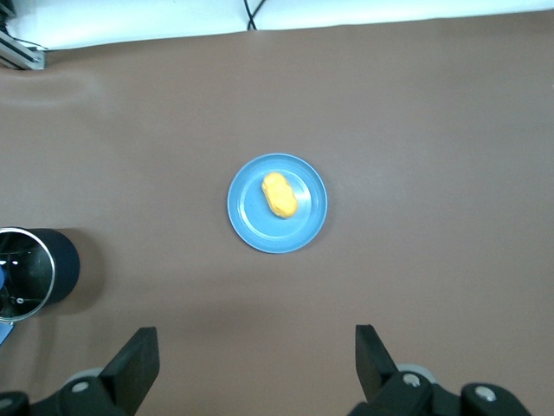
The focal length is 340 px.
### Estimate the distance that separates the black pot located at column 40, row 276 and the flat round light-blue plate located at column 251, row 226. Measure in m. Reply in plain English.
The flat round light-blue plate located at column 251, row 226 lies at a distance from the black pot located at column 40, row 276 of about 0.43 m.

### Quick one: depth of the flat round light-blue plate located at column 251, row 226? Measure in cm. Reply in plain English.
Looking through the camera, the flat round light-blue plate located at column 251, row 226 is about 68 cm away.

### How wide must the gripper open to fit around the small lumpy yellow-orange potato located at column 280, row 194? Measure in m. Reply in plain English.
Side to side, the width of the small lumpy yellow-orange potato located at column 280, row 194 is about 0.05 m.

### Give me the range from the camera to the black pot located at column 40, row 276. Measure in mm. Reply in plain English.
The z-distance from the camera to the black pot located at column 40, row 276 is 662 mm.

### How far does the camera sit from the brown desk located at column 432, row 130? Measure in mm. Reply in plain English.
In this image, the depth of the brown desk located at column 432, row 130 is roughly 683 mm.

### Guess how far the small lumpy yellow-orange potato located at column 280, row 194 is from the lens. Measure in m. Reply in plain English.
Relative to the camera, the small lumpy yellow-orange potato located at column 280, row 194 sits at a depth of 0.63 m.

